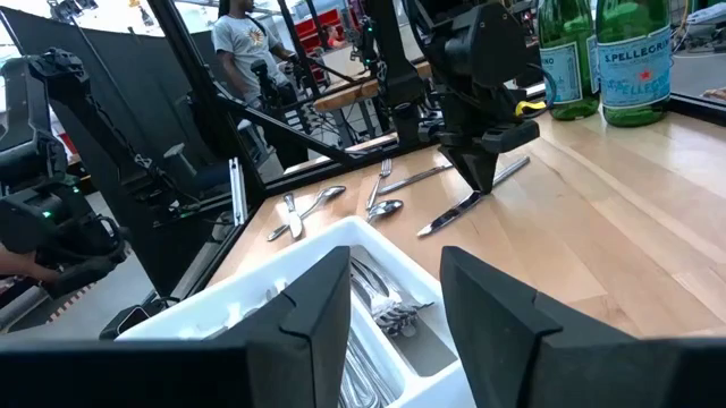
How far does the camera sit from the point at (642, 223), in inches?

14 inches

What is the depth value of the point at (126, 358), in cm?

3 centimetres

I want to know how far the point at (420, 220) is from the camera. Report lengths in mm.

501 millimetres

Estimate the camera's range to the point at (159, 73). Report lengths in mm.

3102 millimetres

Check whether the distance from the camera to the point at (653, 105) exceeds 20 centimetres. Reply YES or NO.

YES

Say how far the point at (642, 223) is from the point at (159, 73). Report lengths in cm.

359 centimetres

